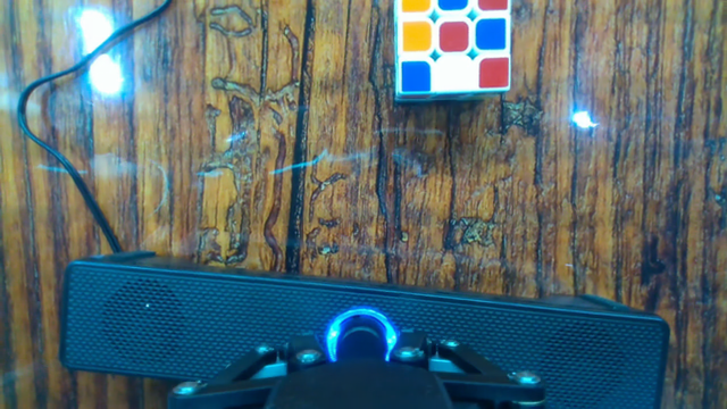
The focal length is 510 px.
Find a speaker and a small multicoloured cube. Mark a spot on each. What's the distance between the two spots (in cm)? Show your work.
Speaker: at (165, 317), depth ≈ 27.1 cm
Small multicoloured cube: at (452, 32), depth ≈ 25.1 cm
Difference across the image ≈ 20.6 cm
Depth difference = 27.1 − 25.1 = 2.0 cm
Straight-line distance = √(difference across the image² + depth difference²) = √(20.6² + 2.0²) = 20.7 cm
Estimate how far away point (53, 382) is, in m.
0.338
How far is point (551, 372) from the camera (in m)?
0.272
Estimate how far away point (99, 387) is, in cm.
33.8
